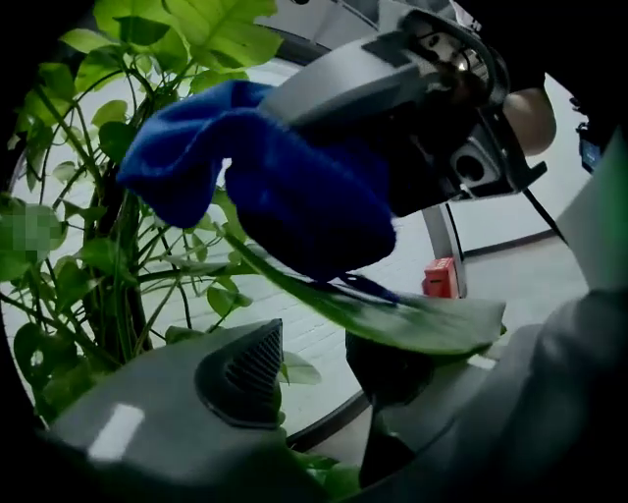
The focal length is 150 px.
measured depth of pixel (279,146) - 5.1cm
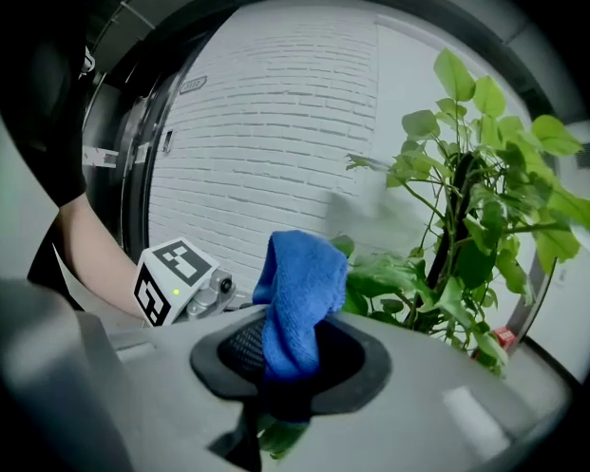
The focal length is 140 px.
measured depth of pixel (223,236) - 71.5cm
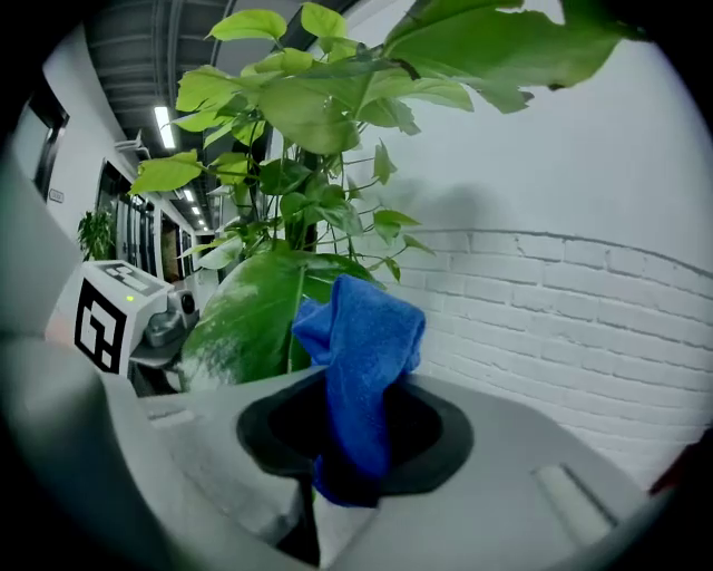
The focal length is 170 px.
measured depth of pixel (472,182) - 36.5cm
